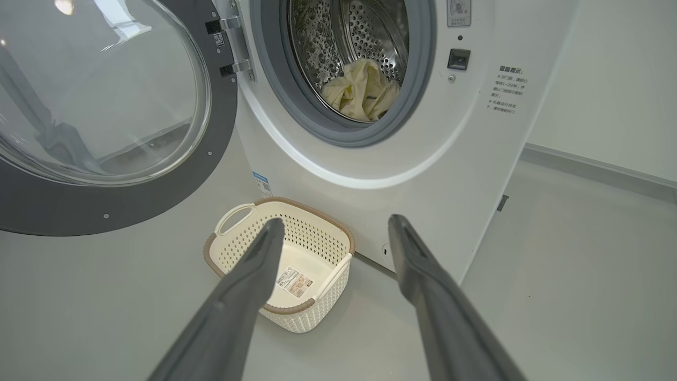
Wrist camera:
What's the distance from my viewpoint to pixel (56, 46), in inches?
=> 12.4
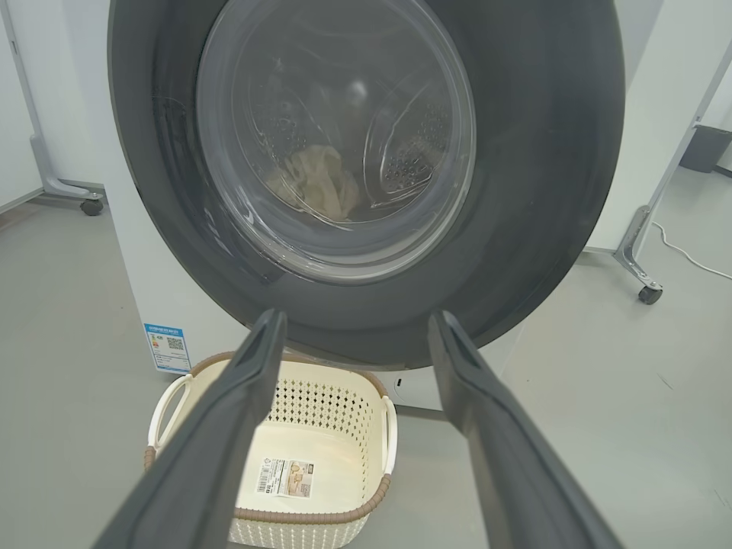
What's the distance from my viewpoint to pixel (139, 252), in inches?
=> 19.8
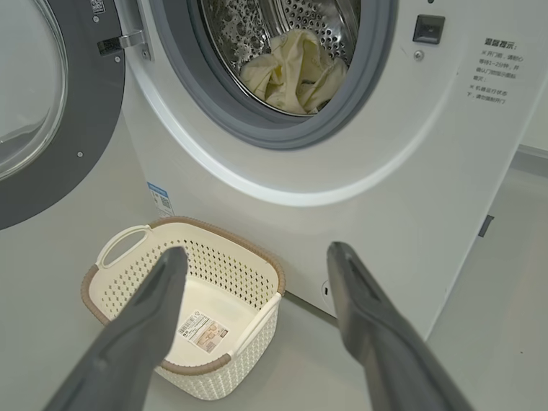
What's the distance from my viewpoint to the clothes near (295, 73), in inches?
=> 21.5
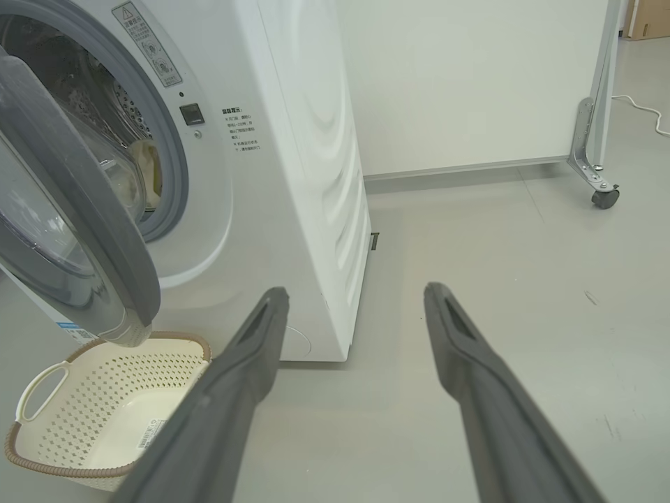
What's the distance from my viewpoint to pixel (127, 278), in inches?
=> 12.3
